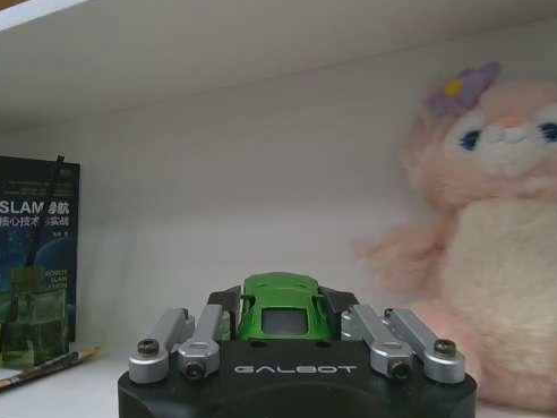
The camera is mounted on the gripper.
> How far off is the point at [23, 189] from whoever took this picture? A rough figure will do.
565 millimetres
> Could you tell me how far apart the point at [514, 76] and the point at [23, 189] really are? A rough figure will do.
589 millimetres
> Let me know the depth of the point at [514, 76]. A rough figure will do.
437 millimetres
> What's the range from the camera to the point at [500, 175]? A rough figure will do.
337 millimetres
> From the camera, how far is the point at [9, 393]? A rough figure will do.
417 millimetres
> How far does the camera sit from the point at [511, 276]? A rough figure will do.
315 millimetres
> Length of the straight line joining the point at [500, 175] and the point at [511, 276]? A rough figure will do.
76 millimetres
